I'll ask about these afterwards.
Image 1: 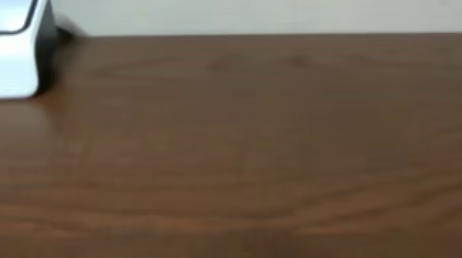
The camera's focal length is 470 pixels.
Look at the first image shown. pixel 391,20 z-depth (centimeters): 58.3
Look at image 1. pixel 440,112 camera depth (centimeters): 45.2
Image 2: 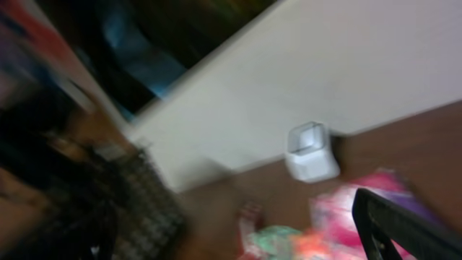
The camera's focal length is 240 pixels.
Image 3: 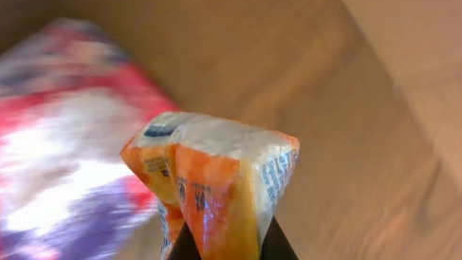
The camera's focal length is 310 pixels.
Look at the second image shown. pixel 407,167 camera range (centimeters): 40.5
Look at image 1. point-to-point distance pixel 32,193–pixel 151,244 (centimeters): 11.2
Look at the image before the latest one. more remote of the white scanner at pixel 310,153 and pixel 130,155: pixel 130,155
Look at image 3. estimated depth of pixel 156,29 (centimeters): 25.1
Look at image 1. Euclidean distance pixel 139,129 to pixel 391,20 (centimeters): 35.3
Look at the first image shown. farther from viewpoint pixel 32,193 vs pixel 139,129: pixel 139,129
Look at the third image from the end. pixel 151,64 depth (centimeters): 54.2
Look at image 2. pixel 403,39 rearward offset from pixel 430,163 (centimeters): 6.3
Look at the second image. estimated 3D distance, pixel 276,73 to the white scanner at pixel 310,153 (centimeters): 21.8
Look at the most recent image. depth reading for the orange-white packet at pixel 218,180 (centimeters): 6.6
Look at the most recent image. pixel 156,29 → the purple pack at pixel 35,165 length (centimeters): 14.4
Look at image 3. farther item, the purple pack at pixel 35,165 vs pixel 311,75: pixel 311,75
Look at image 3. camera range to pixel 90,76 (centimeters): 17.2
